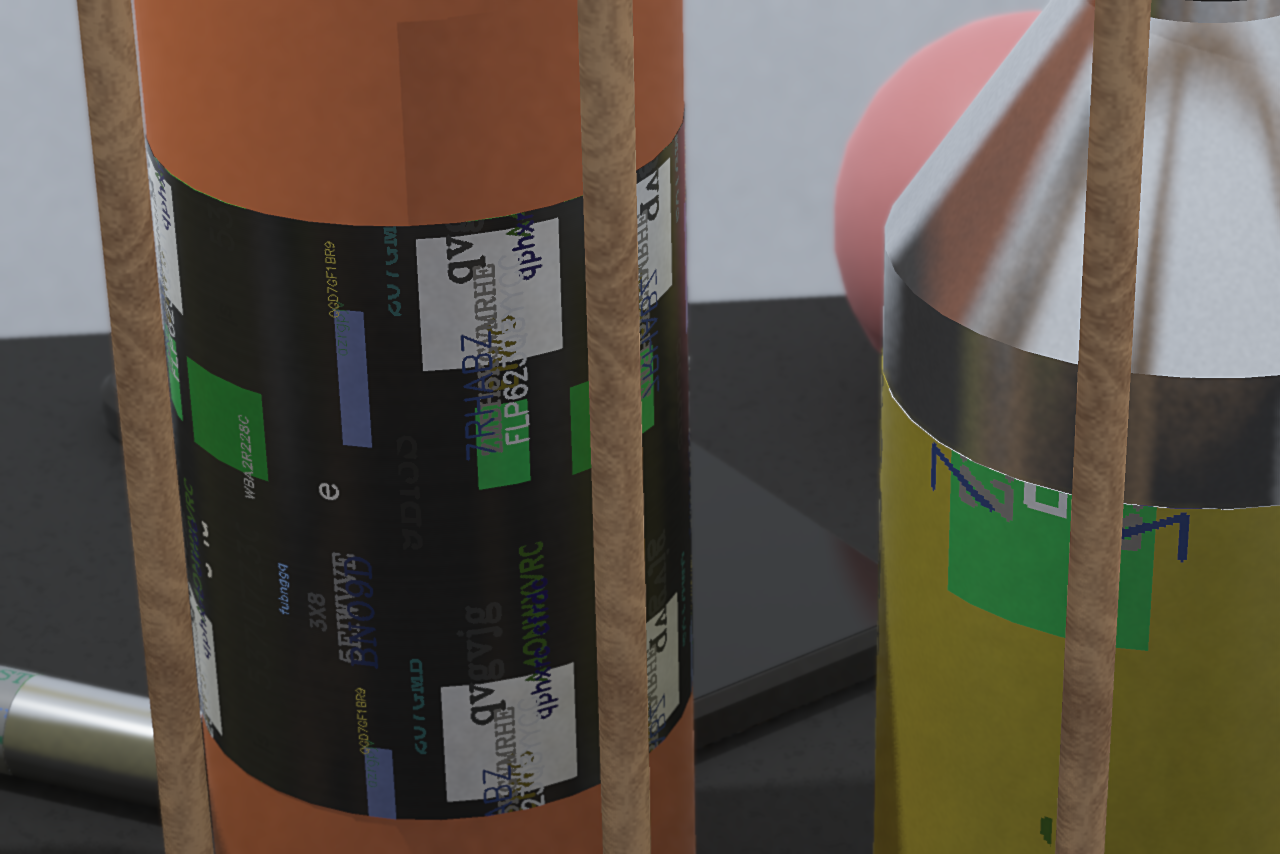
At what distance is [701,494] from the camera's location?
0.522 metres

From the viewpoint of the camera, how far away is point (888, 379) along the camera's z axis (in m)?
0.375

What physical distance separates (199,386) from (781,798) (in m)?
0.122

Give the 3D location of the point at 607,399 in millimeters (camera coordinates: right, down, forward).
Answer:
(-3, -3, 335)

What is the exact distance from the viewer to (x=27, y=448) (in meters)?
0.556

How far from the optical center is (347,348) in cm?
36.5

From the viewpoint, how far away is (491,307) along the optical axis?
36.3 centimetres

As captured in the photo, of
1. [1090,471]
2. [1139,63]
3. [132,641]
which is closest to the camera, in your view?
[1139,63]

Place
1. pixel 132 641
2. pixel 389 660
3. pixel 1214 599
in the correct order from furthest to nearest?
pixel 132 641 > pixel 389 660 > pixel 1214 599

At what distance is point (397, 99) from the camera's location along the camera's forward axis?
350 millimetres

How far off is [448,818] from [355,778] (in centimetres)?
1.2

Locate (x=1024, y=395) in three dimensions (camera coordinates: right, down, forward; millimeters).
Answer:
(39, -3, 352)

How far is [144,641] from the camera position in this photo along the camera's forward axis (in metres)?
0.356

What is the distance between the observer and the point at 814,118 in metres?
0.875

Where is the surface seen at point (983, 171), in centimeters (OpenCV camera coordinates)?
(3.6, -2.7, 35.9)

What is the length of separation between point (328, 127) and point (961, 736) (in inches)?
3.81

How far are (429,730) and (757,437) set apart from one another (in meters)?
0.176

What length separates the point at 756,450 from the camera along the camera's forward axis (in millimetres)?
550

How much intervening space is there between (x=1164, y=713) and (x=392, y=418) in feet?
0.288

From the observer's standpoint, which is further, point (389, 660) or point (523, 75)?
point (389, 660)

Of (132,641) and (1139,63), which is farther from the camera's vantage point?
(132,641)

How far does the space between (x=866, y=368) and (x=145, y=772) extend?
16.6 cm

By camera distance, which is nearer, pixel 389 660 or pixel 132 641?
pixel 389 660
